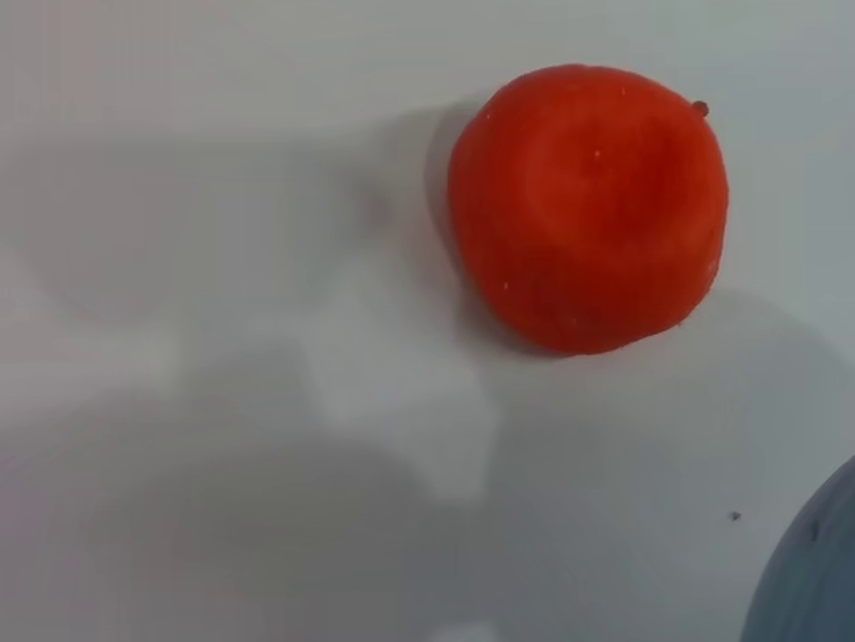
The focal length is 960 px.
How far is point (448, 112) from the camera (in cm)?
30.9
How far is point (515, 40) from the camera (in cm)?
32.6
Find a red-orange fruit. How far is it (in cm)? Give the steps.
Location: (589, 209)
Edges: (587, 67), (587, 354)
Apparent size = 354 − 67 = 287 px
True size ≈ 8.1 cm
Depth = focal length × true size ÷ apparent size = 960 × 8.1 ÷ 287 = 27.1 cm
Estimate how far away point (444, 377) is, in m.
0.277
